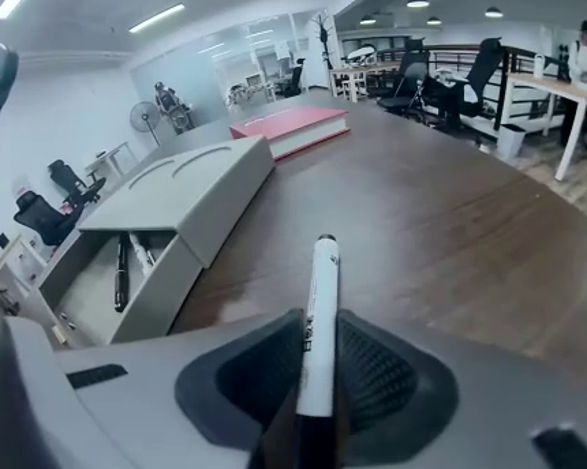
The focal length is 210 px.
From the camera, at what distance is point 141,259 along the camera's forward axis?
177 mm

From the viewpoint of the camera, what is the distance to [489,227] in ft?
0.38

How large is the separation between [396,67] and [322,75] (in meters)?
2.98

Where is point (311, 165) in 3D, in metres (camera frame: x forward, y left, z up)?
(0.257, -0.023, 0.090)

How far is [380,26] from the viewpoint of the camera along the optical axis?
339.0 centimetres

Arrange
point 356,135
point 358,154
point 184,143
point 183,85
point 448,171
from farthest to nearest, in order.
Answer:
point 183,85 → point 184,143 → point 356,135 → point 358,154 → point 448,171

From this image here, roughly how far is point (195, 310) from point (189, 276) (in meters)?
0.03

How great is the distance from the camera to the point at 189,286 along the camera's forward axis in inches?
5.96

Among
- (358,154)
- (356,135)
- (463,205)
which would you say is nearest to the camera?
(463,205)

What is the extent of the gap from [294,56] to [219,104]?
215.3 centimetres

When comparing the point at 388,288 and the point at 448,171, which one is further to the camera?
the point at 448,171

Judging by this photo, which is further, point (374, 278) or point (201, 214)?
point (201, 214)

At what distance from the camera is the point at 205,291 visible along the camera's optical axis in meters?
0.15

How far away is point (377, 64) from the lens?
7.178 ft

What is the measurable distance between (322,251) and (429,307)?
74mm

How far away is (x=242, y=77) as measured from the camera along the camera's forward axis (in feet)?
13.23

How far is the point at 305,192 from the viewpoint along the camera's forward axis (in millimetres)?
214

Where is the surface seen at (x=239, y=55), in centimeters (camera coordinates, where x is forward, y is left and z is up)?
(370.3, 137.1, 405.1)

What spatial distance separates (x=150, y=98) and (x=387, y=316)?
6.17m

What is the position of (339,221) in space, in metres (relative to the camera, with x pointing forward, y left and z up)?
(0.169, -0.038, 0.011)

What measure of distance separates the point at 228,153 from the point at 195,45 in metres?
5.59

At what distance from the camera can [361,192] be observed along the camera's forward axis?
0.618 feet
